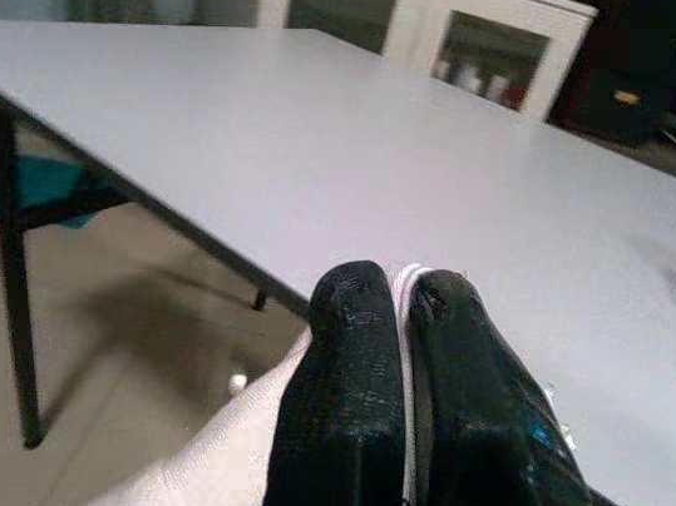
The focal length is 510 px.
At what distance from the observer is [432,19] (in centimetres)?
120.2

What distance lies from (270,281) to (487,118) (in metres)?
0.631

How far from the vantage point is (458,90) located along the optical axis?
88.5 cm

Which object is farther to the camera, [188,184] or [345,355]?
[188,184]

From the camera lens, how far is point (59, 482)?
0.850 meters

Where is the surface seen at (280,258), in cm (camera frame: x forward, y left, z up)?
(35.1, 3.9, -0.4)

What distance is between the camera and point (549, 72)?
1.227 meters

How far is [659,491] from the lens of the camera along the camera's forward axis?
263mm

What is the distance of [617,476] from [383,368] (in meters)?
0.264

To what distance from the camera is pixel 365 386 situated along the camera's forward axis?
0.210 ft

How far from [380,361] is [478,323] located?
0.017 meters

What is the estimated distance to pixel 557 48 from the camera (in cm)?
119.7

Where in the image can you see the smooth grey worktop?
(322, 148)

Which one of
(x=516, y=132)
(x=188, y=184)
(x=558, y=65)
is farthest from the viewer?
(x=558, y=65)

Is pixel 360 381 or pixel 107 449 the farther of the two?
pixel 107 449

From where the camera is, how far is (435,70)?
126.8cm

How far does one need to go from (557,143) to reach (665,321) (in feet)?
1.659

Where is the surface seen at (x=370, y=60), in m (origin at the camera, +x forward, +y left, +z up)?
(0.898, -0.059, 0.343)
